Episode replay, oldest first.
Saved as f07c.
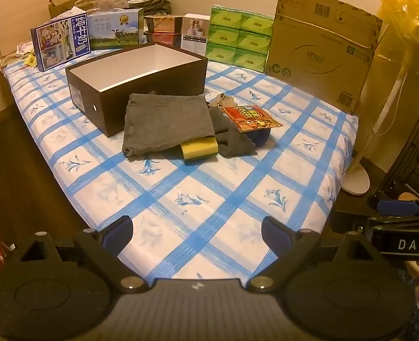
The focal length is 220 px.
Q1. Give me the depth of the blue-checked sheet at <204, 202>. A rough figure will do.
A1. approx. 39 centimeters

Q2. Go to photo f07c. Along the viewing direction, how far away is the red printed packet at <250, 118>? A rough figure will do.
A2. approx. 50 centimeters

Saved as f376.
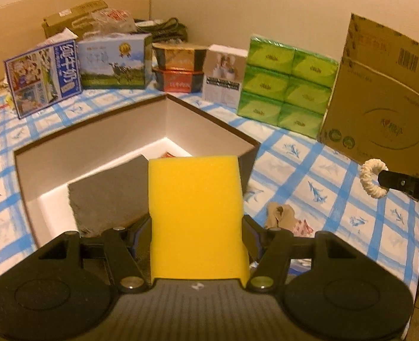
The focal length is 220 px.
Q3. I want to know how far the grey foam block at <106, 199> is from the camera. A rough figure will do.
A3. approx. 35 centimeters

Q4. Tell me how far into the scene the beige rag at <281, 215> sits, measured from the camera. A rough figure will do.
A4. approx. 36 centimeters

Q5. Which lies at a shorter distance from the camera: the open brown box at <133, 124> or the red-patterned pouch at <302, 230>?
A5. the red-patterned pouch

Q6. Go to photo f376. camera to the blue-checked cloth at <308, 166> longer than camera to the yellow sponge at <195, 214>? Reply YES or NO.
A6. YES

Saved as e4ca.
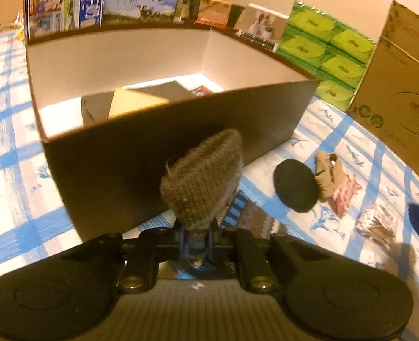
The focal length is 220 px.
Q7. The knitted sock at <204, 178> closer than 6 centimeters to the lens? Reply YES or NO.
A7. NO

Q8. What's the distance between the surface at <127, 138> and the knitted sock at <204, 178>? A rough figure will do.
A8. approx. 5 centimeters

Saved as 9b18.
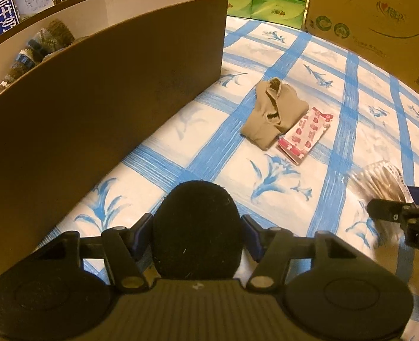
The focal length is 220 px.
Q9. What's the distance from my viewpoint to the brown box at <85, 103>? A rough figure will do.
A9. approx. 13 centimeters

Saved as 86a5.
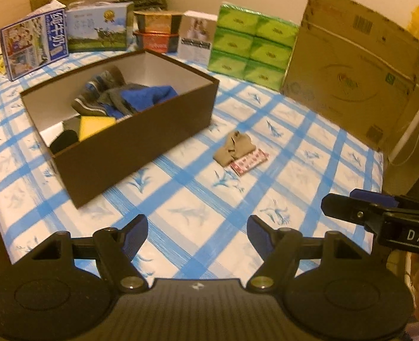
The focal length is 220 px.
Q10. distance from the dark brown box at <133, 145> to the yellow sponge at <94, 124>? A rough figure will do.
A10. approx. 11 centimeters

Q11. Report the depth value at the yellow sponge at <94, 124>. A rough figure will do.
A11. approx. 36 centimeters

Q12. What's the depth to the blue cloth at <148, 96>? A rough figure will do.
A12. approx. 44 centimeters

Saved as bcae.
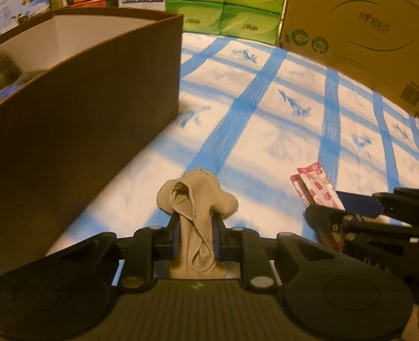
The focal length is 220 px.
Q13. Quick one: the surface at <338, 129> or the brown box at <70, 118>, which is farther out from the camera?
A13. the surface at <338, 129>

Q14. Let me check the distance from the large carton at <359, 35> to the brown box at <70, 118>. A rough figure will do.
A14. approx. 52 centimeters

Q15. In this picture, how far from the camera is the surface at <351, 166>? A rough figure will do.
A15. approx. 23 centimeters

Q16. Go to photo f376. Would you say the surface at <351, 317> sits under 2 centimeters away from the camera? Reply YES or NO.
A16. NO

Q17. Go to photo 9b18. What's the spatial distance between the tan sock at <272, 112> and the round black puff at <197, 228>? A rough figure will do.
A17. approx. 15 centimeters

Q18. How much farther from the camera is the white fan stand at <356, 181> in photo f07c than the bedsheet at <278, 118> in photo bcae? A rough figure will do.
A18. 85 centimeters

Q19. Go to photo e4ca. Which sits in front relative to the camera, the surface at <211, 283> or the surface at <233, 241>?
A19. the surface at <211, 283>

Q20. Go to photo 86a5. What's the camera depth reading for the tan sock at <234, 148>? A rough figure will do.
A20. approx. 45 centimeters

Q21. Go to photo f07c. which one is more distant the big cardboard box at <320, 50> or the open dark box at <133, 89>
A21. the big cardboard box

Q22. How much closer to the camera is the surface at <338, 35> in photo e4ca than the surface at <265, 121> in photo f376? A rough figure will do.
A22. 20 centimeters

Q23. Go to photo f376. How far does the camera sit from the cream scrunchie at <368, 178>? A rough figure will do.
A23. approx. 20 centimeters

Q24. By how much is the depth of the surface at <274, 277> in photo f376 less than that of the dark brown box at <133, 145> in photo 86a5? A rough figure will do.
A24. 27 centimeters

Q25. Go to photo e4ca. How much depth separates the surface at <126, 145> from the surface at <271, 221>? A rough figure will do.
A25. approx. 9 centimeters

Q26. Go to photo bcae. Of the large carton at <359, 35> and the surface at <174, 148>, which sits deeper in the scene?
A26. the large carton at <359, 35>

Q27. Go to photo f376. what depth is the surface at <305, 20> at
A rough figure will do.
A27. approx. 86 centimeters

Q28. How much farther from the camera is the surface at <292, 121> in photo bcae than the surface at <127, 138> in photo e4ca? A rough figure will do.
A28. 16 centimeters

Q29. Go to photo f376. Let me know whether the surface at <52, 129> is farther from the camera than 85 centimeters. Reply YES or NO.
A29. NO

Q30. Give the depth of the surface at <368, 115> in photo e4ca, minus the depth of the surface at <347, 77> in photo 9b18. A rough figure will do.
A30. 19 centimeters

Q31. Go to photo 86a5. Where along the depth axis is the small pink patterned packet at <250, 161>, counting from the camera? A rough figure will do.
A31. approx. 43 centimeters

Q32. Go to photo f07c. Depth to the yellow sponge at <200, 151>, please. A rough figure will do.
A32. approx. 43 centimeters

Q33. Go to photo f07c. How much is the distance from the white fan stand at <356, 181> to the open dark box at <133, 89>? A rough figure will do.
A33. approx. 126 centimeters

